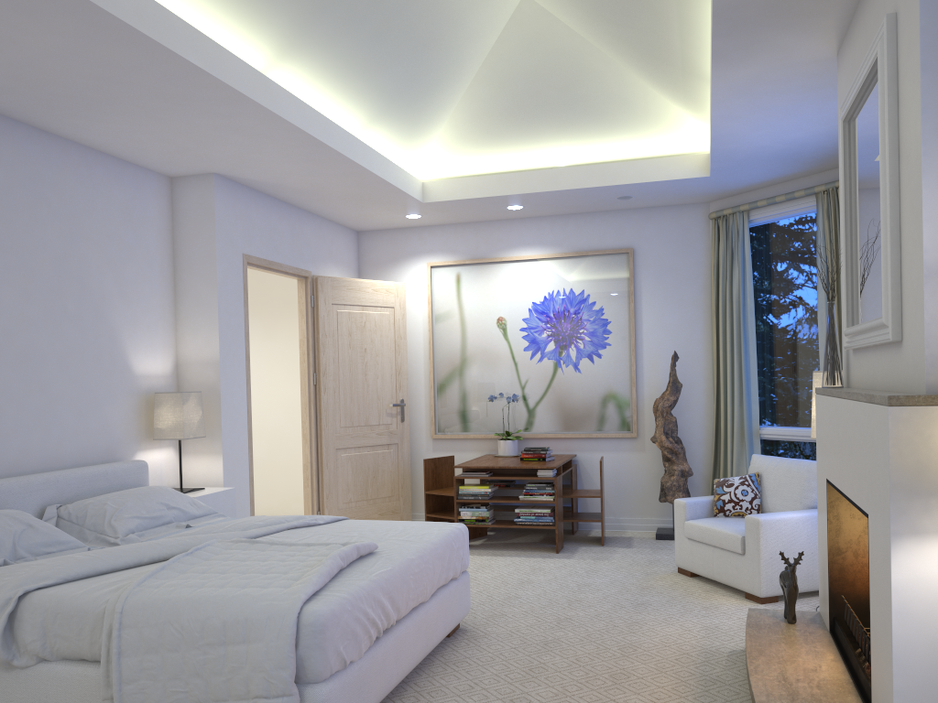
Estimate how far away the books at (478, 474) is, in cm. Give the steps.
Edges: (461, 474), (492, 474)
Real size ≈ 22.2 cm
Size in pixels = 492 − 461 = 31 px
Focal length ≈ 810 px
Distance from the camera = focal length × real size ÷ size in pixels = 810 × 22.2 ÷ 31 = 580.1 cm
